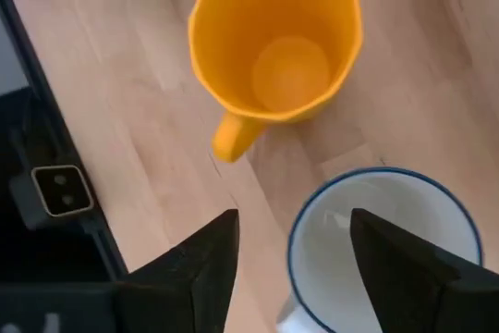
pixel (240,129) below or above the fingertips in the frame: Above
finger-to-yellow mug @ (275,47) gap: 17.6 centimetres
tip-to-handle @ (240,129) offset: Left: 2.8 centimetres / up: 1.6 centimetres / forward: 7.3 centimetres
